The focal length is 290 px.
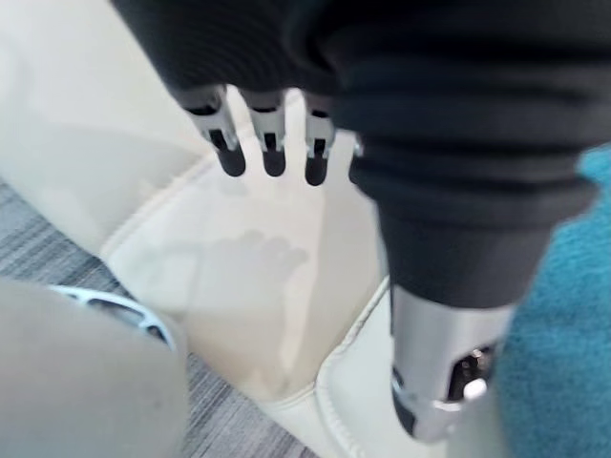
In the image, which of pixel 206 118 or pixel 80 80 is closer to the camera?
pixel 206 118

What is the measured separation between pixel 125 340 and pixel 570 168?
18.6 centimetres

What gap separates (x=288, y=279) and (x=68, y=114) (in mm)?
183

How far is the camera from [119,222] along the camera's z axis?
0.653 ft

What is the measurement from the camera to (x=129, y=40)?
20.0cm

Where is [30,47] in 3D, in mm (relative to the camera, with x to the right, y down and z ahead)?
(-176, -121, 176)

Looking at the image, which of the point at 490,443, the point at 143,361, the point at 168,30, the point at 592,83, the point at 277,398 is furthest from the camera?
the point at 277,398

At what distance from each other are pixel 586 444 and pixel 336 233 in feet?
0.632

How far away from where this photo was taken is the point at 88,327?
0.444 feet

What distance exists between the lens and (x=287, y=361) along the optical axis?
9.06 inches

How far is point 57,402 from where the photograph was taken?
10.8 cm

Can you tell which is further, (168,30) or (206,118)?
(206,118)

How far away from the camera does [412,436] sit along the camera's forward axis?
0.096 meters

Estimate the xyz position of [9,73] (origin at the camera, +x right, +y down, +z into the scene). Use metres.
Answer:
(-0.187, -0.103, 0.174)

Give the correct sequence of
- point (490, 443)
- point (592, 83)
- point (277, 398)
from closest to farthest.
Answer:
point (592, 83) < point (490, 443) < point (277, 398)

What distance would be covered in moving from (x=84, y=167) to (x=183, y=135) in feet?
0.217

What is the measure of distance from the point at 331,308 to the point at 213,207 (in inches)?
4.92

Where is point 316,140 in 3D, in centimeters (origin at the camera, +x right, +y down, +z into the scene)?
(0.3, -5.2, 15.0)

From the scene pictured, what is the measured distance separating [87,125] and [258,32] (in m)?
0.191

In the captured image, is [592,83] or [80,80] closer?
[592,83]

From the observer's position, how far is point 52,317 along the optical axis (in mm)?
123

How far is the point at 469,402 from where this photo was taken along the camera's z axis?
0.252 ft

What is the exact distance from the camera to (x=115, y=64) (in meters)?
0.193
